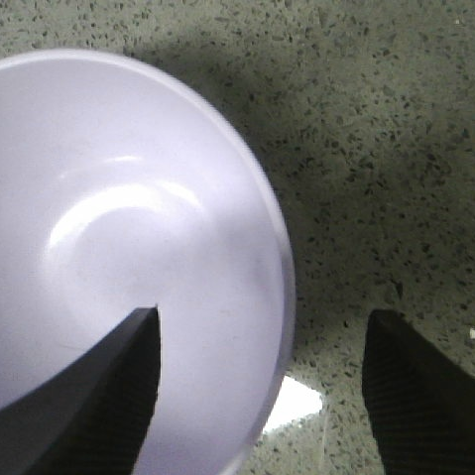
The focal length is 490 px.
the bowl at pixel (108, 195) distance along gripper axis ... 7.5 centimetres.
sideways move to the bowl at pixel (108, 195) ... Left: 5.7 centimetres.
